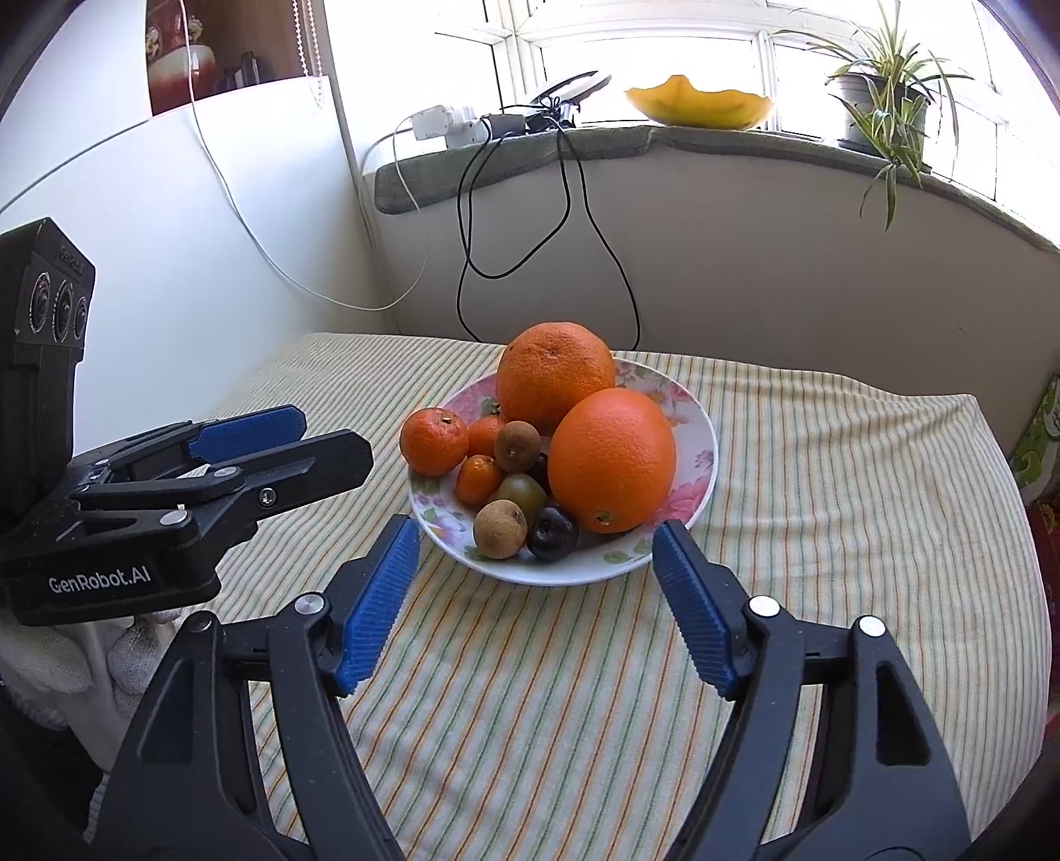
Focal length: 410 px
Estimate depth: the tangerine. Measure in centimetres. Use a full sentence.
Looking through the camera, the tangerine is about 21 cm away.
Judging by the image, how wide do you think the dark plum is? Measure in centimetres. Use a full sentence.
The physical width of the dark plum comes out to 2 cm.
Which one is less deep in the scene, the dark plum or the flowered plate? Use a full sentence.
Depth-wise, of the dark plum and the flowered plate, the nearer is the dark plum.
Can you tell whether the brown longan is broader than 1 cm? Reply YES or NO.
YES
Work out how far the brown longan at (501, 528) is from the flowered plate at (696, 414). Measure in centimetres. Use a full sentence.
The estimated distance from the flowered plate to the brown longan is 13 cm.
